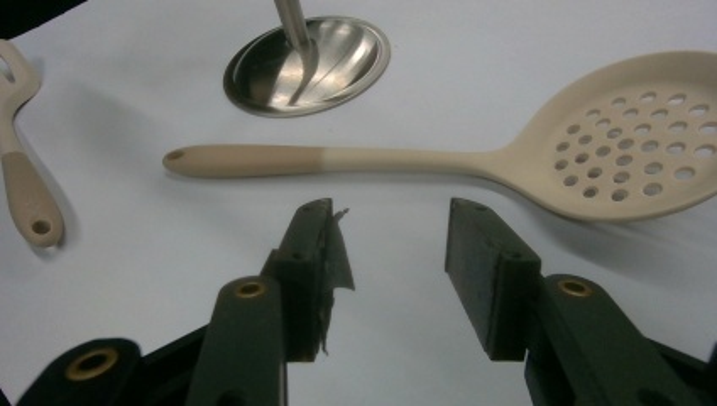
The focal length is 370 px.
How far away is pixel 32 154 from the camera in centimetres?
30.6

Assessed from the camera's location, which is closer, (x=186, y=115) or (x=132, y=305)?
(x=132, y=305)

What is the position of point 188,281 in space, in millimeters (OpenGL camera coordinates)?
(-97, -44, -211)

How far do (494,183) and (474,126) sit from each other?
2.03 inches

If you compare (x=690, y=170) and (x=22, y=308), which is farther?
(x=22, y=308)

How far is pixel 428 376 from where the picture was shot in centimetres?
16.2

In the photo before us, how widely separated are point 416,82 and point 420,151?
0.292 feet

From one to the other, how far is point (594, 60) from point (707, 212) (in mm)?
138

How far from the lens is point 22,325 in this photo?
0.211 m

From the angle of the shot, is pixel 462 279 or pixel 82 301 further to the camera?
pixel 82 301

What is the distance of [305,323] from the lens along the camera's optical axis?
0.251 ft

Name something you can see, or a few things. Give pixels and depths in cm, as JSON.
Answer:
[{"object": "skimmer", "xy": [440, 156], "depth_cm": 21.8}]

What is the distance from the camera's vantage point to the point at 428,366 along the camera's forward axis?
0.165 m

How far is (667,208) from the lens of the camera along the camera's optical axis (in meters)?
0.152

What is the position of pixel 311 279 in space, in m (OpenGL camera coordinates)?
(-0.009, -0.015, -0.074)

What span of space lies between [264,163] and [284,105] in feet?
0.243

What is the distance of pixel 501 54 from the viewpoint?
0.288 meters

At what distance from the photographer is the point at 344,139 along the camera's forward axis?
0.854 ft
